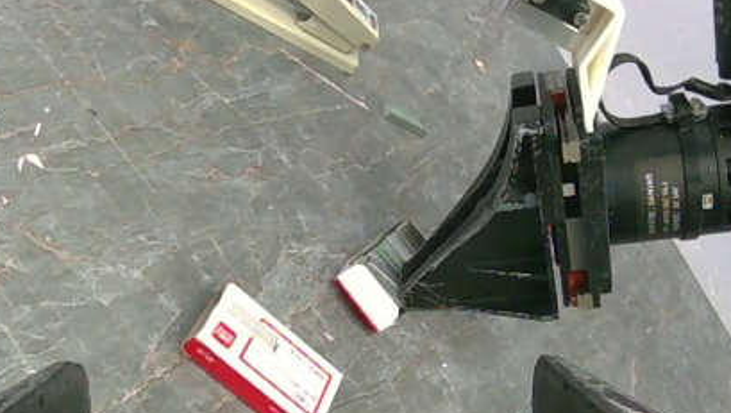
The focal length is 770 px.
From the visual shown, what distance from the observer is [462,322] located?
17.92 inches

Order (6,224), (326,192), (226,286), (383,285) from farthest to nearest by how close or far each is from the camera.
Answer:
(326,192) > (383,285) > (226,286) > (6,224)

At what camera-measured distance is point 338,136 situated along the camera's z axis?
0.477 metres

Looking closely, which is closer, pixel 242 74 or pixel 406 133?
pixel 242 74

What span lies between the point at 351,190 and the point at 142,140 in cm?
13.2

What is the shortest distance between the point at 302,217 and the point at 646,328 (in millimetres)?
325

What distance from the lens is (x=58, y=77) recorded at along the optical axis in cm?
35.8

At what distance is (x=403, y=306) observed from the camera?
15.79 inches

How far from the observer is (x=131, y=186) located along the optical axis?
0.350m

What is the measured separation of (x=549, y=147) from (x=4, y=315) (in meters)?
0.227

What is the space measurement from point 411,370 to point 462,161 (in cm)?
19.6

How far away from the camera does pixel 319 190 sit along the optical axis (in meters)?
0.437

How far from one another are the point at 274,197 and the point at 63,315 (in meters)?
0.143

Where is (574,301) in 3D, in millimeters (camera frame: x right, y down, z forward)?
(96, 44, 359)

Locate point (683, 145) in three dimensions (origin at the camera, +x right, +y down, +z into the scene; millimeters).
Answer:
(133, -25, 336)

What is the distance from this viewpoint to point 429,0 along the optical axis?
667 millimetres

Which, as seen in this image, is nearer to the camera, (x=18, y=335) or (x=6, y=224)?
(x=18, y=335)

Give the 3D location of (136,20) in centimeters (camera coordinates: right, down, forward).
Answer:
(-12.2, -9.9, 41.5)

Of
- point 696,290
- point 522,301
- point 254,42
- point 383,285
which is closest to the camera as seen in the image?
point 522,301

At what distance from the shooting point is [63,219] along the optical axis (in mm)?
318

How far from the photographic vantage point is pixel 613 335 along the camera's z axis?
0.565 meters

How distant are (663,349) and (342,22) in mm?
351

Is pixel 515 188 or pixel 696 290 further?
pixel 696 290
